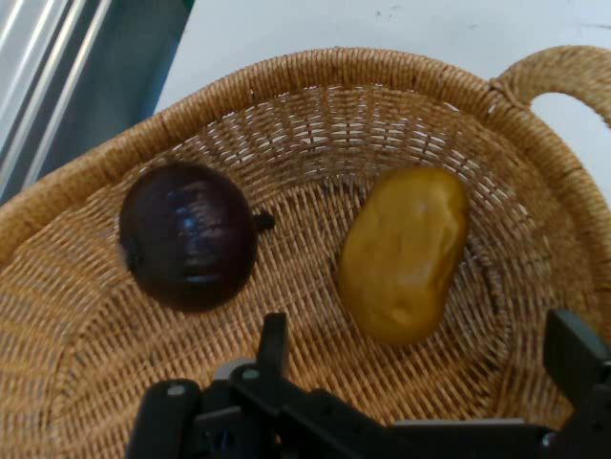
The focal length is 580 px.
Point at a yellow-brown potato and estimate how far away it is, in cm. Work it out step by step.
Pixel: (404, 253)
Edge pixels: (373, 338), (428, 168)
Size in pixels = sqrt((428 - 373)^2 + (338 - 168)^2) = 179 px
Actual size ≈ 9.1 cm
Distance from the camera = focal length * actual size / size in pixels = 580 * 9.1 / 179 = 29.5 cm
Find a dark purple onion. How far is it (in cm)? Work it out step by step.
Pixel: (189, 234)
Edge pixels: (126, 197), (249, 274)
Size in pixels = sqrt((249 - 126)^2 + (274 - 197)^2) = 145 px
Actual size ≈ 7.5 cm
Distance from the camera = focal length * actual size / size in pixels = 580 * 7.5 / 145 = 30.0 cm
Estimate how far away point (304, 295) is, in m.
0.336
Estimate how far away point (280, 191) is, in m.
0.353
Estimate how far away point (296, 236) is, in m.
0.346
